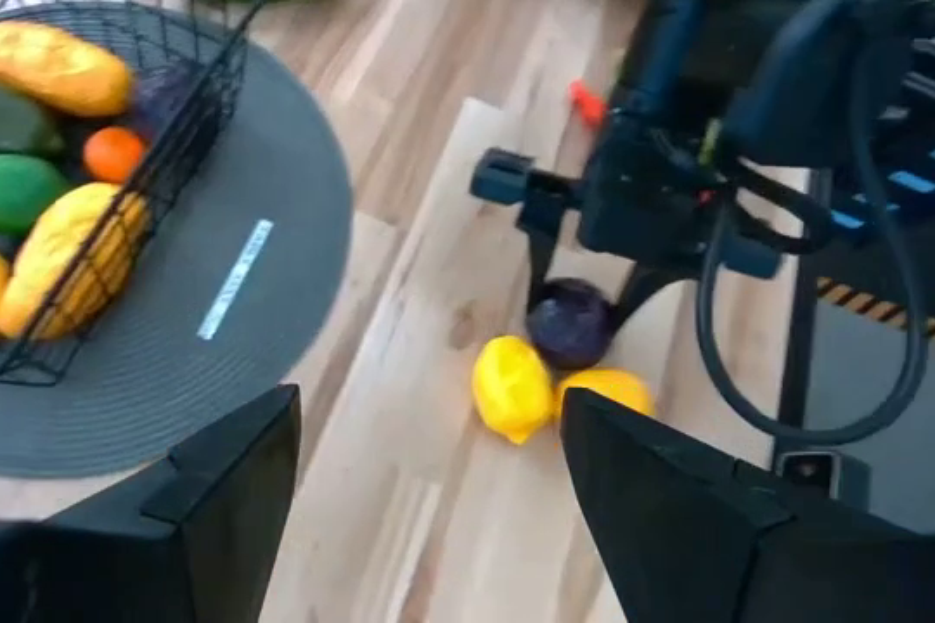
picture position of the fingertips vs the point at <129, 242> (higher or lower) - Lower.
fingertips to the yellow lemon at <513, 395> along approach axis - 22 cm.
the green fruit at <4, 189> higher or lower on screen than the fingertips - Higher.
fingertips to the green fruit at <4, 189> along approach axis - 25 cm.
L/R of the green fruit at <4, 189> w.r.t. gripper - Left.
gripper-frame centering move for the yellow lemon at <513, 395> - 7 cm to the right; 11 cm down.
